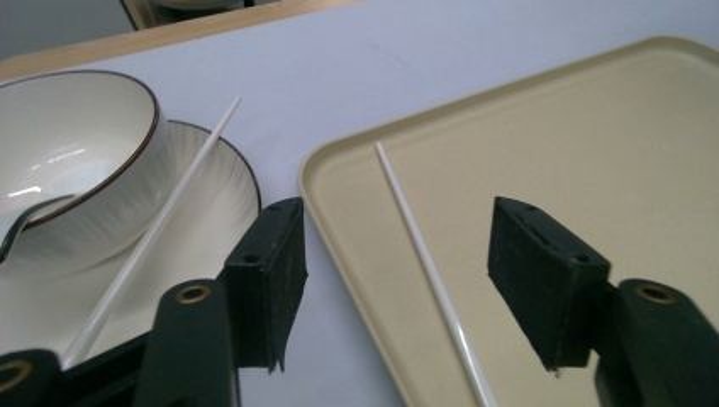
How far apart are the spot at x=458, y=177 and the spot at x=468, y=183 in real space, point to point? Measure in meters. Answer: 0.008 meters.
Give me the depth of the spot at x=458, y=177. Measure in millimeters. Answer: 239 millimeters.
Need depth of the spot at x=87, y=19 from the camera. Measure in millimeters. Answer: 1068 millimeters.
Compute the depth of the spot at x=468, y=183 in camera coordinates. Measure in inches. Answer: 9.3 inches.
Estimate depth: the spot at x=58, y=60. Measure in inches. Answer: 14.3 inches.
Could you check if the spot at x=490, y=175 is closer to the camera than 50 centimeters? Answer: Yes.
